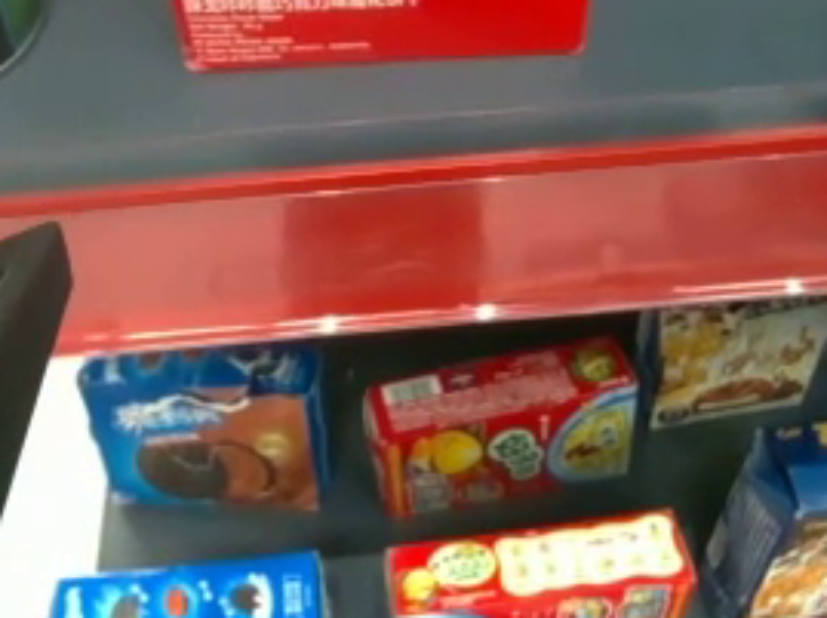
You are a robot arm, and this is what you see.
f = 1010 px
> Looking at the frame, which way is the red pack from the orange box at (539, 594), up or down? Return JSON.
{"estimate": "up"}
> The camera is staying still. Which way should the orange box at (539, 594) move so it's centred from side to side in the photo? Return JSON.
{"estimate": "left"}
